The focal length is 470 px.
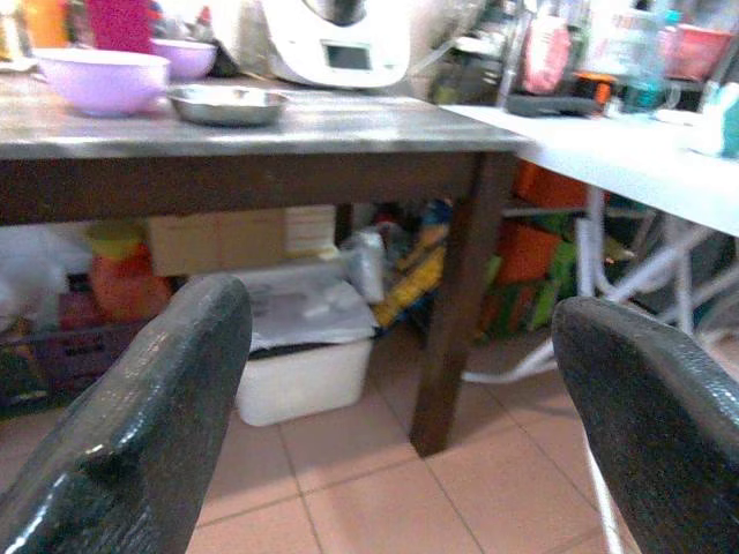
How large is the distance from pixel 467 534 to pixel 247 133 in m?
0.82

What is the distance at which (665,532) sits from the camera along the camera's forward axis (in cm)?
6.9

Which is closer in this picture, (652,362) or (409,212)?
(652,362)

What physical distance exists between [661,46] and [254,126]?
1.03m

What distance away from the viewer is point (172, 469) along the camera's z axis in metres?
0.07

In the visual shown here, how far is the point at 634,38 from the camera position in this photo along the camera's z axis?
1121mm

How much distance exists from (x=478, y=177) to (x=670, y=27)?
0.76 meters

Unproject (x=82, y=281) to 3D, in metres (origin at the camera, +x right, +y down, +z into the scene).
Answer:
(-0.720, 0.013, 1.136)

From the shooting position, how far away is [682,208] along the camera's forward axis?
563 millimetres

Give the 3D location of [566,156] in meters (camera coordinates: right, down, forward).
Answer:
(0.282, -0.178, 0.699)

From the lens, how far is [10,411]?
3.313ft

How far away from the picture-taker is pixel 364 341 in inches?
40.67

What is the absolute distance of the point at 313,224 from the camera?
118.0cm

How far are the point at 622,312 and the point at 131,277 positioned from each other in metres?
1.11

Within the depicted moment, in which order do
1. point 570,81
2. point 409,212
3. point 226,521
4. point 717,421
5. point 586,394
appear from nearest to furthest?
point 717,421, point 586,394, point 226,521, point 570,81, point 409,212

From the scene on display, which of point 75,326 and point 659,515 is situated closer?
point 659,515

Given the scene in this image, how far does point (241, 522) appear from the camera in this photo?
2.884 ft

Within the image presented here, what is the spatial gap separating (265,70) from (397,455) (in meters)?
0.92

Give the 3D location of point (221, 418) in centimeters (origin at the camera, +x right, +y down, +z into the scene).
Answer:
(-2.8, 2.6, 8.5)

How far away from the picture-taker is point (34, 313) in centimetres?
102.9

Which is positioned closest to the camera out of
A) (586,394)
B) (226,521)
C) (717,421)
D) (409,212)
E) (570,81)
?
(717,421)

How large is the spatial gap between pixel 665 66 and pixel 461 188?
75.7 centimetres

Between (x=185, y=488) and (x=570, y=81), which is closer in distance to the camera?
(x=185, y=488)
